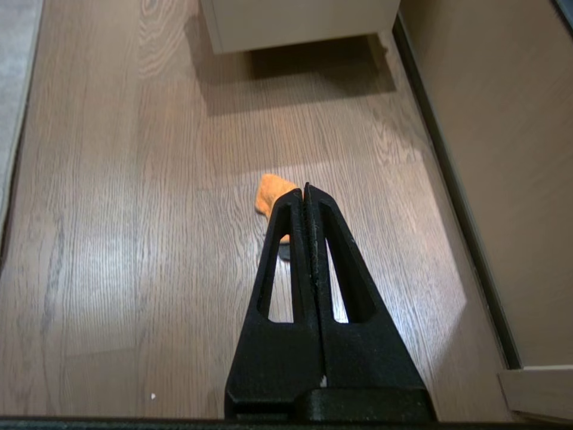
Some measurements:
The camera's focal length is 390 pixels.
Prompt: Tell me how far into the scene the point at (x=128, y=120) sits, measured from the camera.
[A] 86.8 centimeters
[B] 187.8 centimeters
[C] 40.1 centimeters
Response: A

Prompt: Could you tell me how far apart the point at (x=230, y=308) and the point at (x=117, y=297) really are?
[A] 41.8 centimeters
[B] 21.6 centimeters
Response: B

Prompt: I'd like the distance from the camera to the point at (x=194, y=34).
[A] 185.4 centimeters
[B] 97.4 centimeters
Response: B

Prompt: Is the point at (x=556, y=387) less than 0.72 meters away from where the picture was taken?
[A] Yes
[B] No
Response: A

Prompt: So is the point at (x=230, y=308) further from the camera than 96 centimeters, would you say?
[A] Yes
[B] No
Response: B

